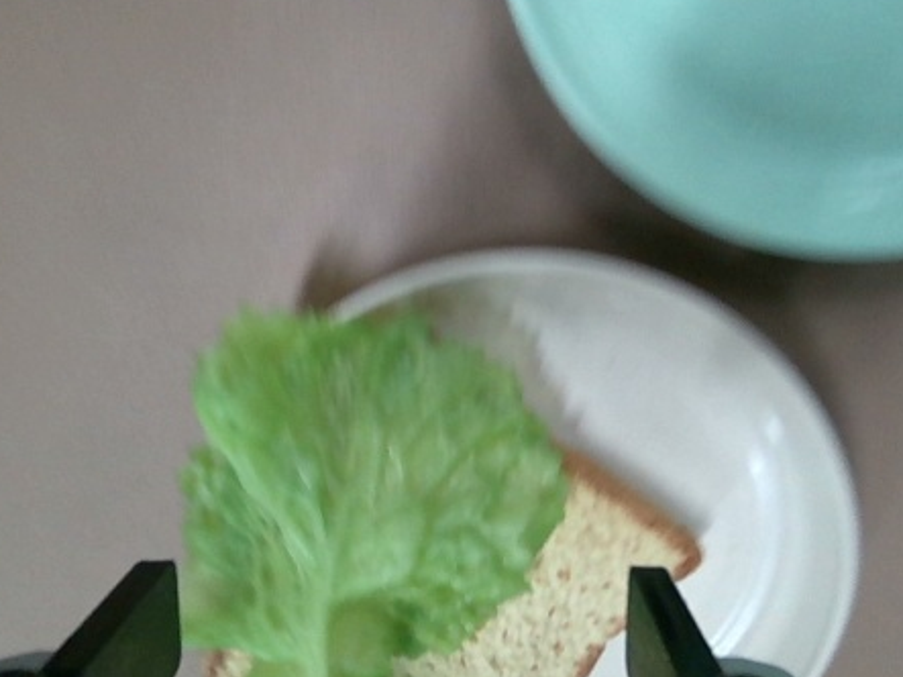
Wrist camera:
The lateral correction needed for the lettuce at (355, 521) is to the left.
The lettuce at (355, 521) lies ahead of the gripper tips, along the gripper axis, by 57 mm.
